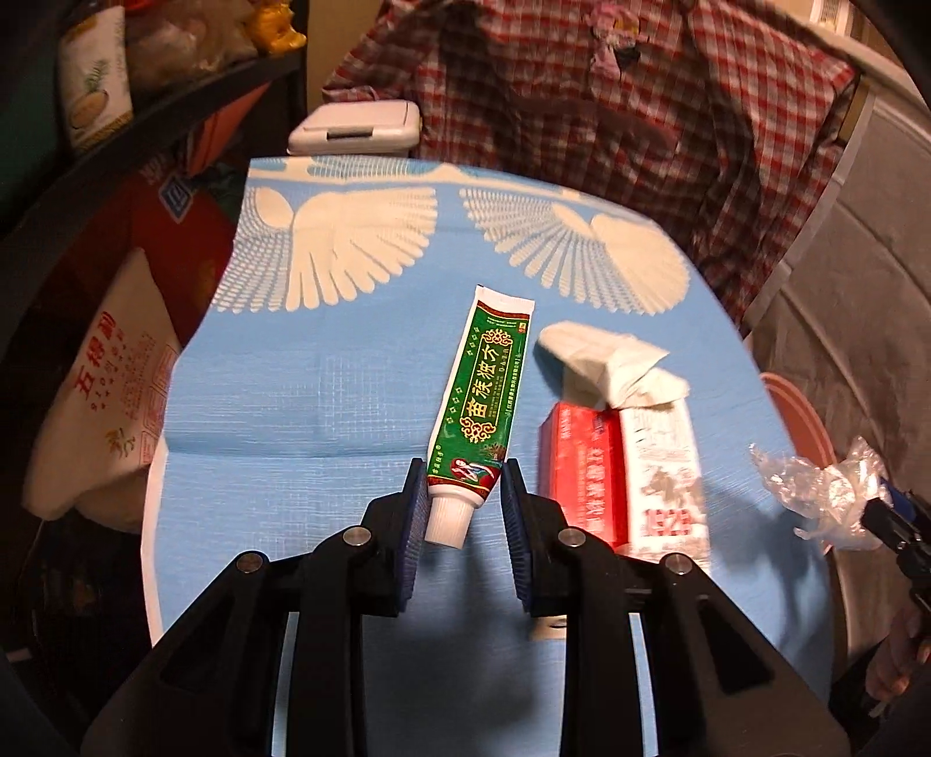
Q1. what is distance of the green ointment tube at (480,402) to the camera
Measure in centimetres. Leave out the unit.
A1. 13.5

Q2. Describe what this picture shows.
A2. A black two-jawed gripper reaches over a blue surface with white shell-like patterns, where a green and white tube lies near a red and white carton and a crumpled tissue.

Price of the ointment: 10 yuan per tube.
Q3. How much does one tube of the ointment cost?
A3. 10 yuan

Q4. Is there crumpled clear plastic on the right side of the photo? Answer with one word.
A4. Yes

Q5. How far should the jaws open to grab the green ointment tube at (480,402)? Measure in centimetres. Leave out the unit.
A5. 2.6

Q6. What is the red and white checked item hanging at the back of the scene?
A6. It is a piece of plaid fabric that looks like a garment.

